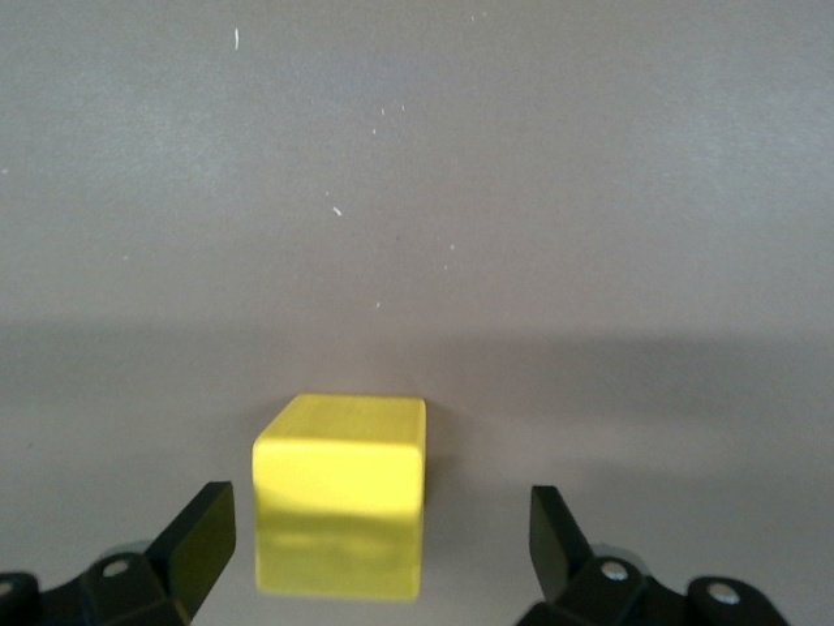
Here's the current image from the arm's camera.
Please state the horizontal and vertical adjustment that aligns the gripper's axis with the yellow block.
Go 0.012 m left and 0.021 m up.
